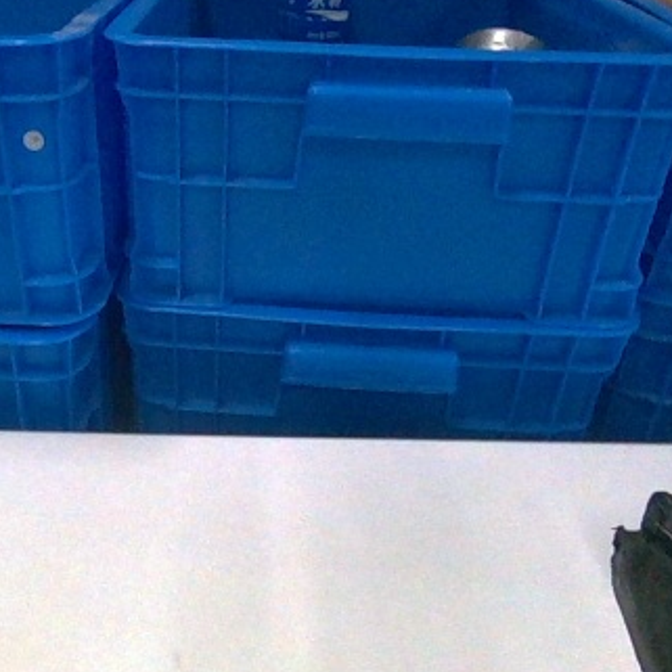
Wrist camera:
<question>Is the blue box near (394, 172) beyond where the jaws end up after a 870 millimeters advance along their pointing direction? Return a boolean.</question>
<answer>false</answer>
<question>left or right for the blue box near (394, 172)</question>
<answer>right</answer>
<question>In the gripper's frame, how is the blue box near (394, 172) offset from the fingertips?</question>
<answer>right: 91 millimeters, down: 91 millimeters, forward: 360 millimeters</answer>
